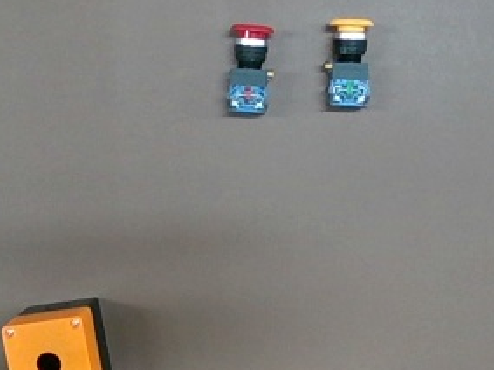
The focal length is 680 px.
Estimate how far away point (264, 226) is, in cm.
63.6
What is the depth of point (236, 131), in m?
0.626
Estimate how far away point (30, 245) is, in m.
0.639
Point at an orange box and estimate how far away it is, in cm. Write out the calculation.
Pixel: (56, 348)
Edge pixels: (8, 363), (107, 346)
Span in the image = √((107 − 8)² + (363 − 346)²) = 100 px
Real span ≈ 8.8 cm
Distance = focal length × real span / span in the image = 680 × 8.8 / 100 = 59.8 cm
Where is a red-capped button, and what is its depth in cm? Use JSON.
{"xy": [247, 30], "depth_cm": 58.9}
